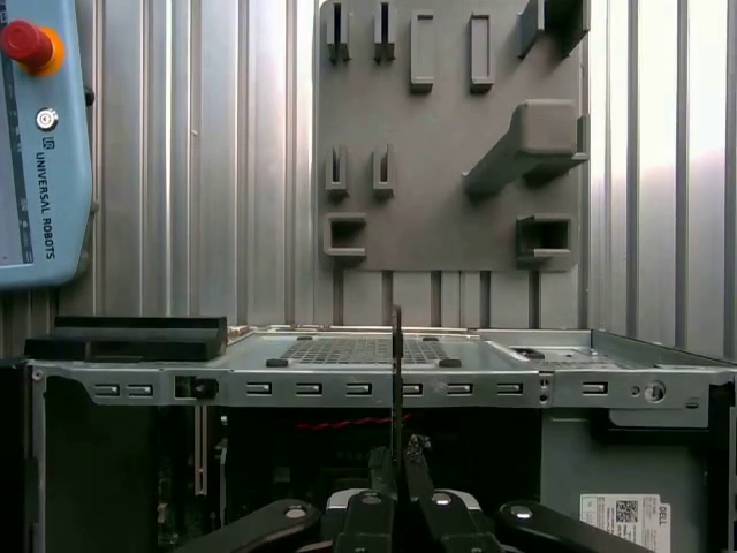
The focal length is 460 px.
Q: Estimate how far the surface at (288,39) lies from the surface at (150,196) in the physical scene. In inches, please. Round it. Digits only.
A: 7
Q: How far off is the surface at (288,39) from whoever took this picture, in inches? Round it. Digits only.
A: 14
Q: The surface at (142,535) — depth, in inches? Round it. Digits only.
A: 13
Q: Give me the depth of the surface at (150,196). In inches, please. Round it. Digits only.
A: 15
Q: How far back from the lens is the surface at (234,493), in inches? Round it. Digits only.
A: 12
